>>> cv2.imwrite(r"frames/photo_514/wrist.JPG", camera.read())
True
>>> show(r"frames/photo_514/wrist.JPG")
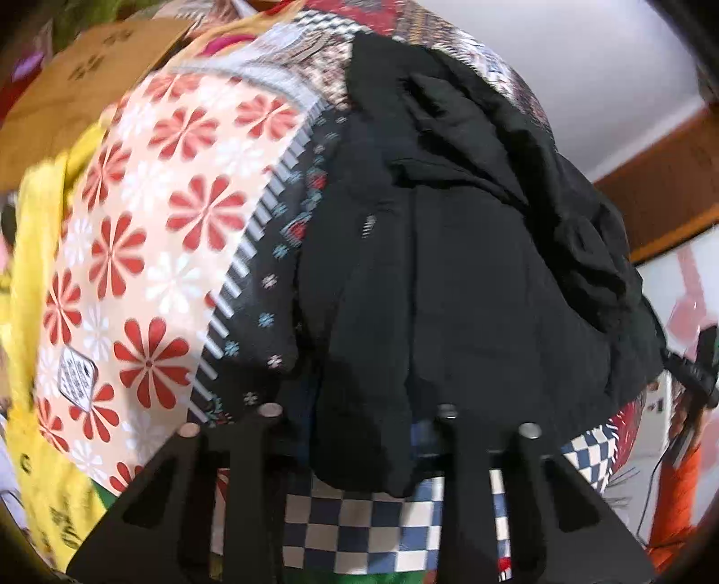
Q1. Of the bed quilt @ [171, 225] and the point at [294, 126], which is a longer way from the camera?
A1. The point at [294, 126] is further.

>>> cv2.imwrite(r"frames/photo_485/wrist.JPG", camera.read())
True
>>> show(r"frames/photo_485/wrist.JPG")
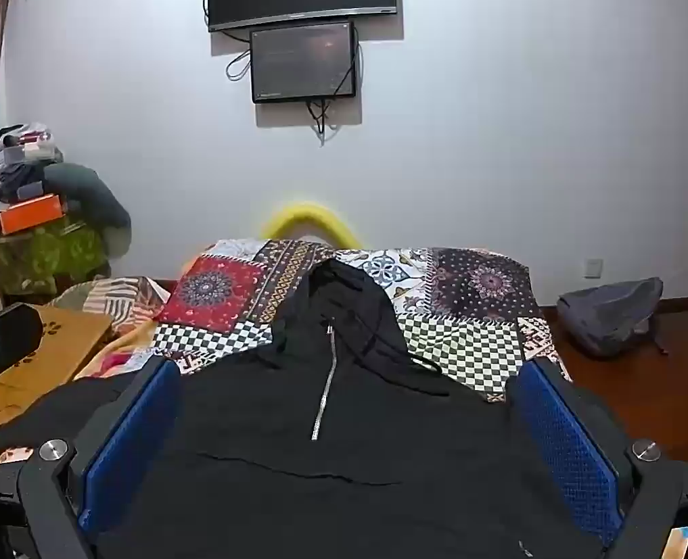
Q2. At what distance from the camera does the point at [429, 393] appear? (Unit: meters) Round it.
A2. About 0.55 metres from the camera.

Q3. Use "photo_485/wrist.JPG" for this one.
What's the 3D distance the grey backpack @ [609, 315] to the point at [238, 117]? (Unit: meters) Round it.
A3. Around 1.63 metres.

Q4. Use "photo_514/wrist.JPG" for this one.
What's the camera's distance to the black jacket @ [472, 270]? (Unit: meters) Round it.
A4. Estimated at 0.16 metres.

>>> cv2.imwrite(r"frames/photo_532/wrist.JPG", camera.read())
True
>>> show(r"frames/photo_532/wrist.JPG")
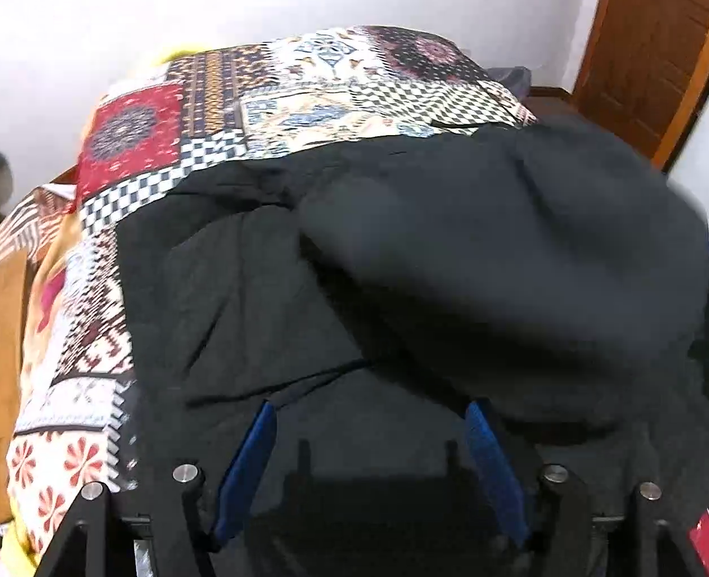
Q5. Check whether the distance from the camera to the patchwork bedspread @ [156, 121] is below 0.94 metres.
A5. yes

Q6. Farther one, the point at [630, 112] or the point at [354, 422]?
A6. The point at [630, 112] is the farther one.

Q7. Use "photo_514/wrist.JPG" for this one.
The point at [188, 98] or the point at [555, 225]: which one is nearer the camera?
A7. The nearer one is the point at [188, 98].

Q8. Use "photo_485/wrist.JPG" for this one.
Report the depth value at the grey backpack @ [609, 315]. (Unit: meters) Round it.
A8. Around 1.33 metres.

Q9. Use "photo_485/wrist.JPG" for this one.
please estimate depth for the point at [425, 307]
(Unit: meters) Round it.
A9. It's 0.80 metres away.

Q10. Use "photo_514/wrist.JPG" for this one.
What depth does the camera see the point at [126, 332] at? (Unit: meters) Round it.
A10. About 0.09 metres.

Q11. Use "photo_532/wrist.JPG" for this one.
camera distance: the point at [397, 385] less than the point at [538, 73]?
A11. yes

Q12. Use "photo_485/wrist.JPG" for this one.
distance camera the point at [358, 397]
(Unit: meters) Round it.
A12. It's roughly 0.53 metres from the lens.

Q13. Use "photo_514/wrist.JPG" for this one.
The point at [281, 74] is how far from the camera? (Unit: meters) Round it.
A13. Estimated at 0.17 metres.

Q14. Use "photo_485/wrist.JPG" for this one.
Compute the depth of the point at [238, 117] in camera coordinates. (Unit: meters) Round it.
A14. Close to 1.52 metres.

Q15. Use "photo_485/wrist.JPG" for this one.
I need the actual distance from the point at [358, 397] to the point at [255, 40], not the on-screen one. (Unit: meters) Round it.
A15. They're about 1.34 metres apart.

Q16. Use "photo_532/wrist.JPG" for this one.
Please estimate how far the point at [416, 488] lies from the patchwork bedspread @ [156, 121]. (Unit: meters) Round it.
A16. Approximately 0.53 metres.

